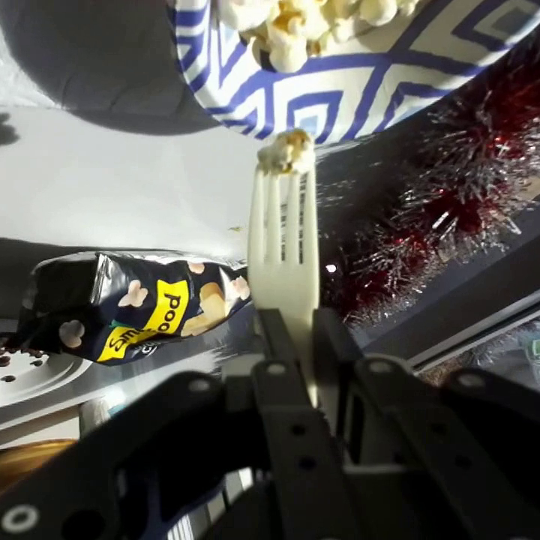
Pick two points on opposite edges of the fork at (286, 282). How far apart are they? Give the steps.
Physical size ≈ 2.2 cm
Endpoints: (250, 284), (318, 281)
Size in the image = √((318 - 250)² + (284 - 281)²) = 68 px
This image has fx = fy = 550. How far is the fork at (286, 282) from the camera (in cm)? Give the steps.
Depth = focal length · physical size / size in the image = 550 · 2.2 / 68 = 17.8 cm
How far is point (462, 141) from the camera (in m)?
0.293
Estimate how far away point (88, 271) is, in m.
0.289
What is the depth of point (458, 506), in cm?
7.7
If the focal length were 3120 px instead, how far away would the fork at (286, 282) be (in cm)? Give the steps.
Depth = focal length · physical size / size in the image = 3120 · 2.2 / 68 = 100.9 cm
